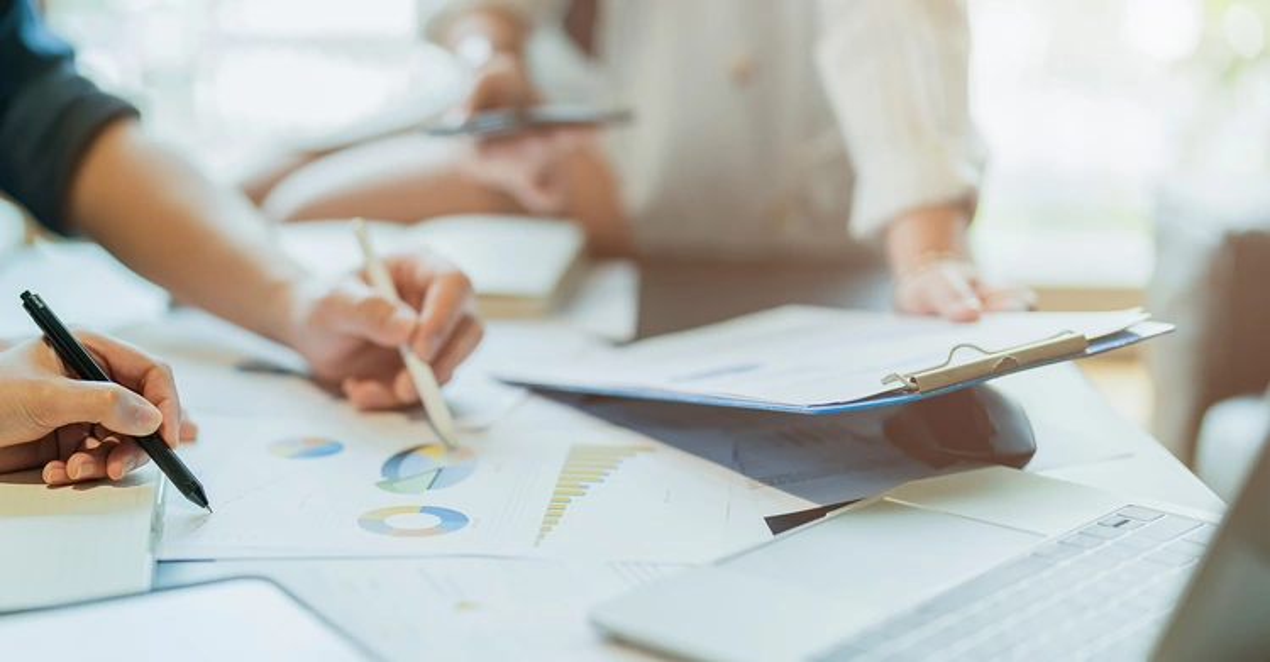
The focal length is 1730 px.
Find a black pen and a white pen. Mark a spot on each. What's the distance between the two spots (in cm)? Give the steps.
Black pen: pixel (97, 373), depth: about 79.0 cm
White pen: pixel (407, 353), depth: about 92.6 cm
Gap in the image plane: about 12.4 cm
Depth gap = 92.6 - 79.0 = 13.6 cm
Distance = sqrt(gap in the image plane^2 + depth gap^2) = sqrt(12.4^2 + 13.6^2) = 18.4 cm
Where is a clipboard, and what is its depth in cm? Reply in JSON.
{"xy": [884, 383], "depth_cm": 76.4}
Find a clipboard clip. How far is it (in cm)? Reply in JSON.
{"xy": [989, 363], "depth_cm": 78.2}
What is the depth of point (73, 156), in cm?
107.5
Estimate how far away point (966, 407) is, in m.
0.851
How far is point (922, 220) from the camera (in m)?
1.095
